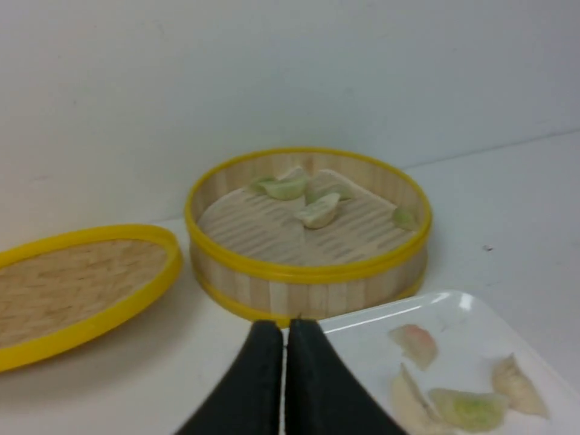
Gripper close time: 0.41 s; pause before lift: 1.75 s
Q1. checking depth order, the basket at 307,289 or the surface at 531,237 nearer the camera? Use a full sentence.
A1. The nearer to the camera, of the basket at 307,289 and the surface at 531,237, is the basket at 307,289.

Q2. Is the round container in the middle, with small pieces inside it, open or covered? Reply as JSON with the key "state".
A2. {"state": "open"}

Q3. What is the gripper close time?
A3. 0.41 s

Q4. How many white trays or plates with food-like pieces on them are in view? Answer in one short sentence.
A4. There is one white tray in view.

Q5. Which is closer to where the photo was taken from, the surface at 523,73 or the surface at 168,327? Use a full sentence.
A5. Looking at the surface at 523,73 and the surface at 168,327, what sits nearer the lens is the surface at 168,327.

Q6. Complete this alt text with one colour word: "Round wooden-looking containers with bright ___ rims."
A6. Yellow

